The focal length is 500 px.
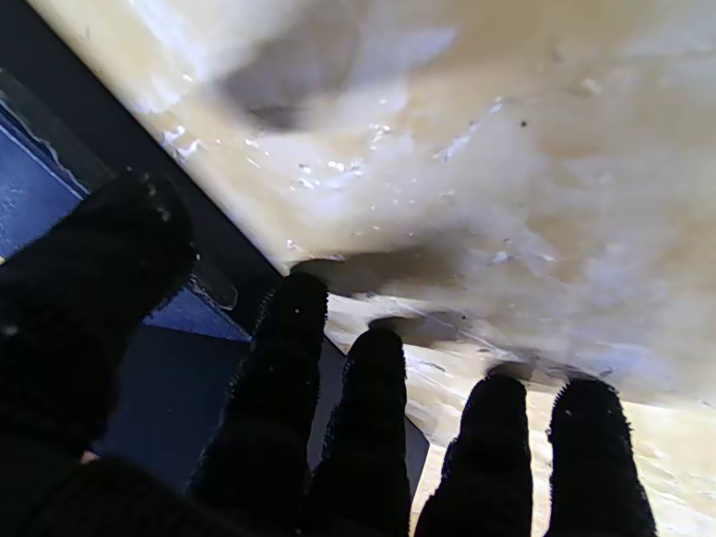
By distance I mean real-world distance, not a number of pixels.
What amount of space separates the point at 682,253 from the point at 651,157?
0.025m

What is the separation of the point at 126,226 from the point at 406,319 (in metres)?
0.104

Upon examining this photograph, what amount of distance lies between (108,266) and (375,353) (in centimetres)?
9.8

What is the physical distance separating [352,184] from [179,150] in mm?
52

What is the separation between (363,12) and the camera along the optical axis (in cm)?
8.2

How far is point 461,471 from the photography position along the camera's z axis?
0.392ft

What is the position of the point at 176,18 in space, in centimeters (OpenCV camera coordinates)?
(-3.6, -5.0, 9.8)

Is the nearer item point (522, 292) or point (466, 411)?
point (522, 292)

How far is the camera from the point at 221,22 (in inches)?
3.72

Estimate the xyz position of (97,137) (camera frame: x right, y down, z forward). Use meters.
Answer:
(-0.063, -0.031, 0.117)

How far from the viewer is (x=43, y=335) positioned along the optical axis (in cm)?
6.1

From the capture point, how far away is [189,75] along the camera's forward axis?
4.33 inches

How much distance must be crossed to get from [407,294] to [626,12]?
9.6 centimetres

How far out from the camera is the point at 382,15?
0.081m

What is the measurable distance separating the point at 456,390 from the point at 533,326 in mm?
68

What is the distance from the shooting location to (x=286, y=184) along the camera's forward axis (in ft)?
0.427

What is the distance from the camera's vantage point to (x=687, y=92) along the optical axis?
0.074 metres

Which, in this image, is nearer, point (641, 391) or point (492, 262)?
point (492, 262)

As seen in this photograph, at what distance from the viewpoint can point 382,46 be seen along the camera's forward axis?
86 mm

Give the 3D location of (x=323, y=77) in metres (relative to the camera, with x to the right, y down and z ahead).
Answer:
(-0.007, -0.037, 0.096)

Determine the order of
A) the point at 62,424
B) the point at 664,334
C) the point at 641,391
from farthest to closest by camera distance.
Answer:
the point at 641,391 → the point at 664,334 → the point at 62,424

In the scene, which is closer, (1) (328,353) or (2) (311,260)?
(2) (311,260)

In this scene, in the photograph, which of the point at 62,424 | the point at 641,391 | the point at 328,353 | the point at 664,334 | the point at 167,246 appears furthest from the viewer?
the point at 328,353
